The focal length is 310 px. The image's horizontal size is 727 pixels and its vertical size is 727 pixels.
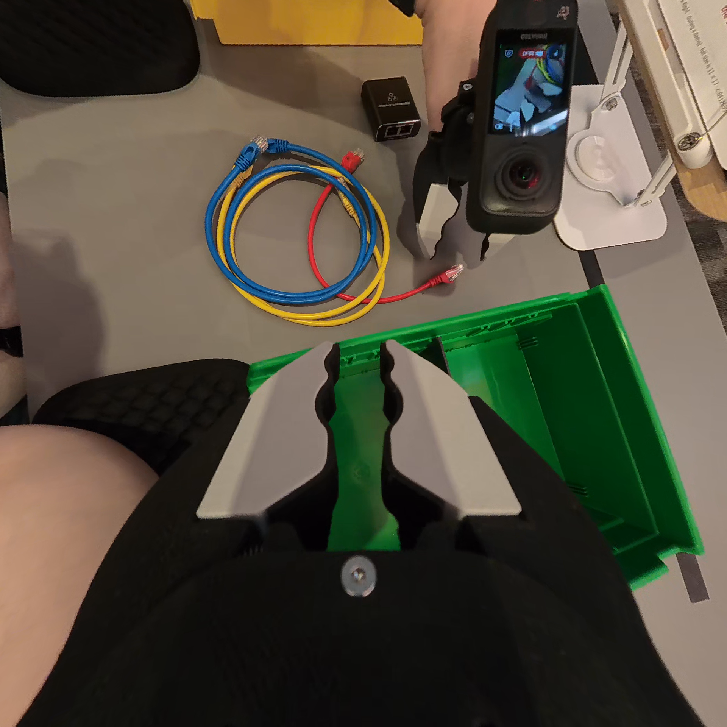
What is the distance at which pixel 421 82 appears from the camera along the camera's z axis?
0.371 m

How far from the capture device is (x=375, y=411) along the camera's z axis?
0.991ft

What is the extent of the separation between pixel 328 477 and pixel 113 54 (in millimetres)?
456

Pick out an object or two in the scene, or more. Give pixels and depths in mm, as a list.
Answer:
- black switch [390,108]: 333 mm
- yellow box [314,23]: 330 mm
- green bin [590,393]: 273 mm

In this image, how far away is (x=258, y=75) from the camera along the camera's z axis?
0.337 m

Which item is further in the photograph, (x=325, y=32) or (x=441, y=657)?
(x=325, y=32)

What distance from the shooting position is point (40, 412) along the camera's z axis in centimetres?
24.0

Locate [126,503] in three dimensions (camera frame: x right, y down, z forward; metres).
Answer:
(-0.163, 0.097, 0.210)

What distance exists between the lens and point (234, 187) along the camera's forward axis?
30.5 centimetres

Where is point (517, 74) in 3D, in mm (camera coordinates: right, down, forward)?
(77, -144, 152)

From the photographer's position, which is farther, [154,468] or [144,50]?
[144,50]

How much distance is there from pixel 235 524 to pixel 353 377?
24.3cm

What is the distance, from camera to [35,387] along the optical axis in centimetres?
25.7

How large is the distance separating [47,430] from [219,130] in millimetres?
318

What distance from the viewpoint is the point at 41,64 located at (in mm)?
281

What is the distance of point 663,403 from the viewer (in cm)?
35.9

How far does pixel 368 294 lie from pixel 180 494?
0.260 meters

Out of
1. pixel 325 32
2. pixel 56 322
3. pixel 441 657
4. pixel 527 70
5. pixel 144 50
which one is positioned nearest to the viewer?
pixel 441 657
